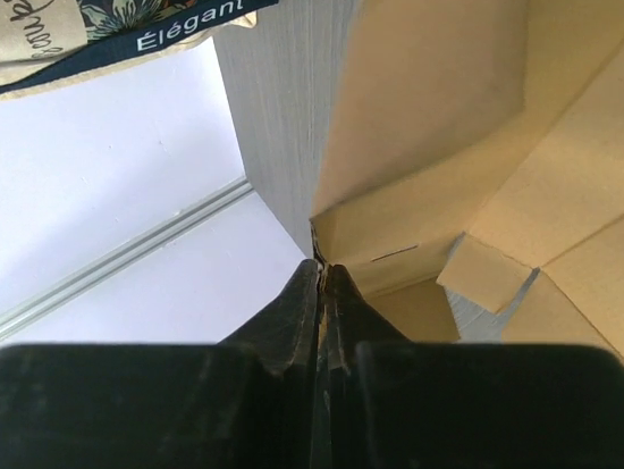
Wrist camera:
What's the depth of the point at 428,201 in this frame (centimetres)?
Answer: 18.4 cm
distance camera the point at 588,82
[centimetres]
Answer: 13.4 cm
Estimate depth: the point at 571,232. [centimetres]
Answer: 16.4 cm
Which object, the point at 233,14 or the point at 469,345, has more distance to the camera?
Answer: the point at 233,14
Going by depth from the camera, is the point at 617,346 the nearer one relative to the point at 160,243? Reply YES or NO.
Answer: YES
What is the direct line distance between the point at 571,232 and the point at 233,14 (centimetres)?
Answer: 27.9 cm
